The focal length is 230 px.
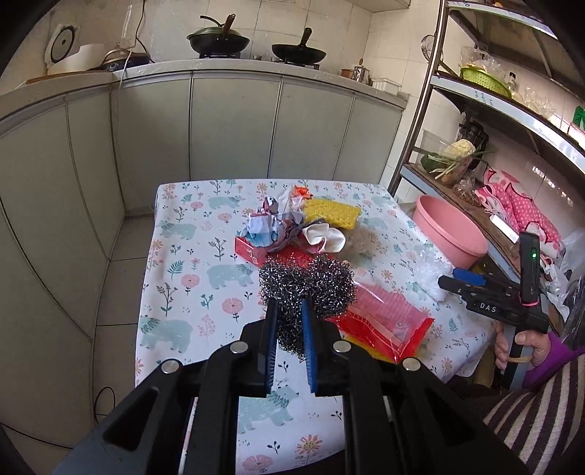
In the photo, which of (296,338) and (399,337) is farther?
(399,337)

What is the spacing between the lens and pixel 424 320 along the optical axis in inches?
6.95

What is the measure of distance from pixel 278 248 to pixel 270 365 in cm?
19.7

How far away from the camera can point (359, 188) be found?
508mm

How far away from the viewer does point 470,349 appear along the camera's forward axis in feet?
0.675

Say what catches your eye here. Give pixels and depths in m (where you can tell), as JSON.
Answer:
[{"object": "metal shelf rack", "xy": [519, 113]}, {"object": "steel wool scourer", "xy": [309, 287], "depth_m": 0.133}, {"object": "red box", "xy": [251, 250]}]

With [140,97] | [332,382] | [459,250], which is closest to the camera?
[332,382]

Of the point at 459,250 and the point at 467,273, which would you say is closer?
the point at 467,273

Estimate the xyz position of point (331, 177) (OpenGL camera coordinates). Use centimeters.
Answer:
(23.9, 41.5, -126.0)

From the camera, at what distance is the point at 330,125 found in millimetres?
1026

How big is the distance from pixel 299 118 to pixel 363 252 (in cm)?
88.1

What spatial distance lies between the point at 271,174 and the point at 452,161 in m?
0.854

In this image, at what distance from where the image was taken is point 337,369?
2.65 inches

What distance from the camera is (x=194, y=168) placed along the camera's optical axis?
0.955 meters

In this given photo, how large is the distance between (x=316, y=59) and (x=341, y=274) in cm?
134.1

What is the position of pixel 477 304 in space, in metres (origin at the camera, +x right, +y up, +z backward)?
(0.214, -0.065, -0.187)

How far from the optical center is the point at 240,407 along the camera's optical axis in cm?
15.3

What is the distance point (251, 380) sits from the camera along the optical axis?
0.062 meters
